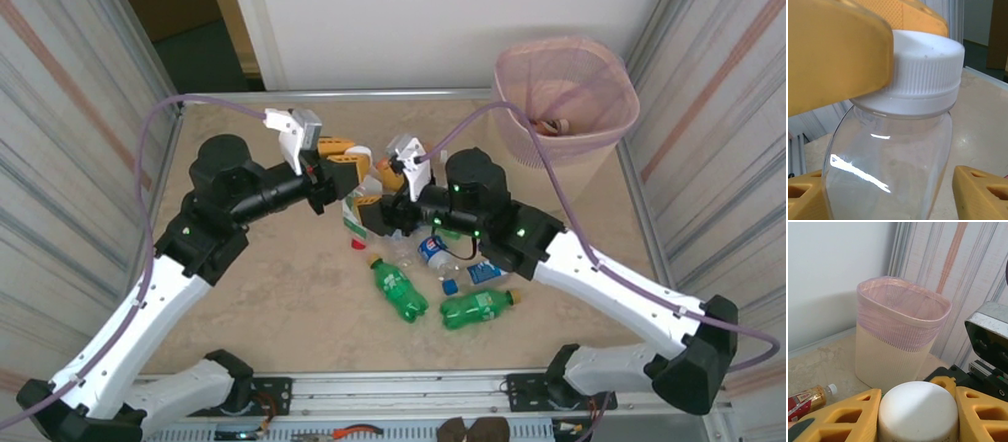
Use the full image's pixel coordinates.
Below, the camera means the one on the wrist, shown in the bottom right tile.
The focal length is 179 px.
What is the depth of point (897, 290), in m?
0.636
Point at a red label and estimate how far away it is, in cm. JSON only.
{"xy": [805, 398], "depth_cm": 42.9}
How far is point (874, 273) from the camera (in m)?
0.866
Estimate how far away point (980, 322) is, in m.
0.113
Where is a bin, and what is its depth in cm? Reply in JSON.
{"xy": [889, 359], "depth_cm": 48.8}
